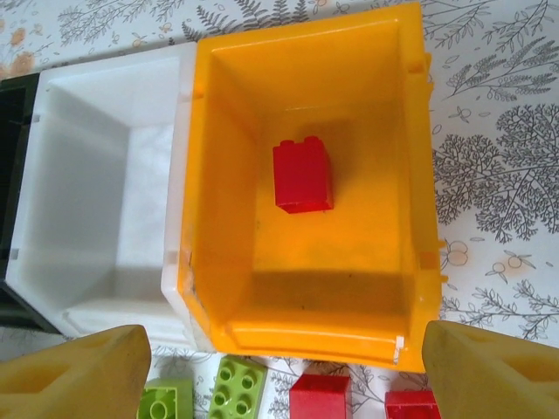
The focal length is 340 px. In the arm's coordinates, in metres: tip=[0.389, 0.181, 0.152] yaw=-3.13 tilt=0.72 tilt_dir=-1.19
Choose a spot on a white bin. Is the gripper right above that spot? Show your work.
White bin: at (96, 201)
Where the gripper would land: (344, 311)
Offset right in the image ≈ -0.182 m
Offset up in the image ≈ 0.081 m
Image right, in the arm's axes = (cos(yaw), sin(yaw)) = (cos(-3.13), sin(-3.13)) = (-1.000, -0.012)
Image up, in the arm's axes = (-sin(yaw), cos(yaw)) = (0.012, -1.000)
Move = offset right × image right + offset up × image up = -0.182 × (-1.000, -0.012) + 0.081 × (0.012, -1.000) = (0.183, -0.079) m
New position = tip + move = (0.389, 0.181) + (0.183, -0.079) = (0.572, 0.102) m
Distance to move = √(0.183² + (-0.079)²) = 0.199 m
Lined up (within 0.02 m)? 0.199 ≥ 0.02, so no
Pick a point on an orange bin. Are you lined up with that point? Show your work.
Orange bin: at (210, 175)
Where the gripper would land: (344, 311)
Offset right in the image ≈ -0.061 m
Offset up in the image ≈ 0.075 m
Image right, in the arm's axes = (cos(yaw), sin(yaw)) = (cos(-3.13), sin(-3.13)) = (-1.000, -0.012)
Image up, in the arm's axes = (-sin(yaw), cos(yaw)) = (0.012, -1.000)
Move = offset right × image right + offset up × image up = -0.061 × (-1.000, -0.012) + 0.075 × (0.012, -1.000) = (0.062, -0.074) m
New position = tip + move = (0.389, 0.181) + (0.062, -0.074) = (0.451, 0.107) m
Distance to move = √(0.062² + (-0.074)²) = 0.097 m
Lined up (within 0.02 m)? 0.097 ≥ 0.02, so no
